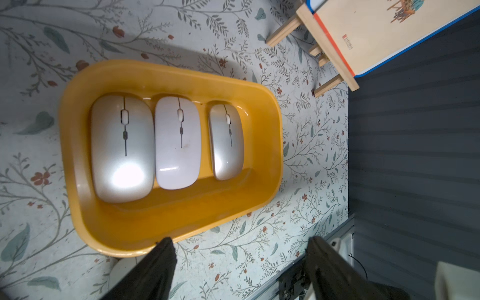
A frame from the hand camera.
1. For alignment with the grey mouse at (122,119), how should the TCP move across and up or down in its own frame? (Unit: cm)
Left 11.8 centimeters / up 3.7 centimeters.
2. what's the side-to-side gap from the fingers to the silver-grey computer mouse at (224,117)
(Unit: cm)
Left 2.2 centimeters.
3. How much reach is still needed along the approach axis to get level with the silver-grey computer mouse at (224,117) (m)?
0.177 meters.
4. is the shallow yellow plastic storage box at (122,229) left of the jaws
Yep.
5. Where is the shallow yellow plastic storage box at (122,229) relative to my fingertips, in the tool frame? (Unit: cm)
Left 11.2 centimeters / down 4.9 centimeters / forward 4.9 centimeters.
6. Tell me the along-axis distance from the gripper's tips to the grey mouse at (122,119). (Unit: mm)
103 millimeters.
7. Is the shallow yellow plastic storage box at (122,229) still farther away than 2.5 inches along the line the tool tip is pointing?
Nope.
